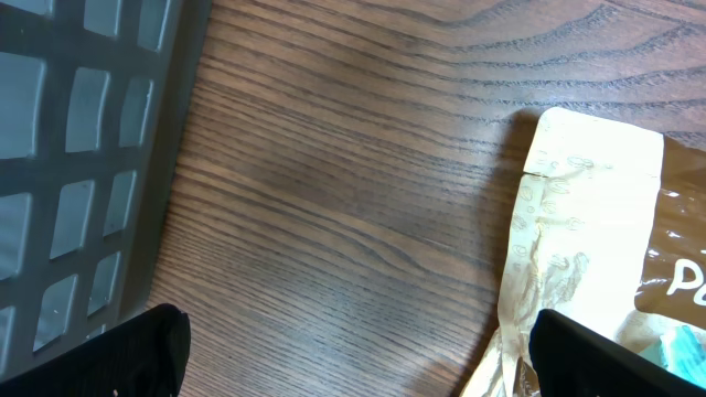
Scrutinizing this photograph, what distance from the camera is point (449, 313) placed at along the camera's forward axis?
0.179 metres

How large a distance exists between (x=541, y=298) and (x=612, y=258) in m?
0.027

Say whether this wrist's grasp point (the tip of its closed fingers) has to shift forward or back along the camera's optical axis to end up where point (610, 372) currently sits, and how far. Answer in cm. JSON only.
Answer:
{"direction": "back", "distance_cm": 2.8}

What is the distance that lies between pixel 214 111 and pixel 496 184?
14.2 centimetres

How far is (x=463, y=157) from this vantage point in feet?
0.540

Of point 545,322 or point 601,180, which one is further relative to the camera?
point 601,180

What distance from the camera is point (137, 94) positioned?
0.128 metres

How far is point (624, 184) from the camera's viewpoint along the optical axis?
12.4cm

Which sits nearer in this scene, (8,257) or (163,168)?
(8,257)

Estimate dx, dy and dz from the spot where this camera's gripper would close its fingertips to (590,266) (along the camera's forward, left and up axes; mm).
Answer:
(28, -83, 11)

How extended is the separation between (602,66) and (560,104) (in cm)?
2.1

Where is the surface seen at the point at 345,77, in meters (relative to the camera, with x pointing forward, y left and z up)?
(0.167, 0.004, 0.057)

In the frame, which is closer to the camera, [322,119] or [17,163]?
[17,163]

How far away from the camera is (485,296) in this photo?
174 mm

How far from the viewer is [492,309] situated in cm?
17.4

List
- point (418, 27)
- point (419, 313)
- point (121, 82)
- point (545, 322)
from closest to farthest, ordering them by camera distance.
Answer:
point (545, 322), point (121, 82), point (418, 27), point (419, 313)

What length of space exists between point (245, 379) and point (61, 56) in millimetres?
182

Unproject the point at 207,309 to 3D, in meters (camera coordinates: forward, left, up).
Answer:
(0.202, 0.083, -0.062)

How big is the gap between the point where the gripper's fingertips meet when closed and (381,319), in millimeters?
95

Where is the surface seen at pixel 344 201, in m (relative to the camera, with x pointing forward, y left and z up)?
(0.178, 0.005, -0.001)

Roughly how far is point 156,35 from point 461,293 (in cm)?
17.0

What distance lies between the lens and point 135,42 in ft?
0.388

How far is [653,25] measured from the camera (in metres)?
0.144

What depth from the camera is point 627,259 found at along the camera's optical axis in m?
0.120

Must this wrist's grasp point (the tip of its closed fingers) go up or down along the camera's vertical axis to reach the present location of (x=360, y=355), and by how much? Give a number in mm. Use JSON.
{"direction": "down", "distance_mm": 50}

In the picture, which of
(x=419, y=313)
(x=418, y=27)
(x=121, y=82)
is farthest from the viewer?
(x=419, y=313)

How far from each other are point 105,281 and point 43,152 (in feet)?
0.228
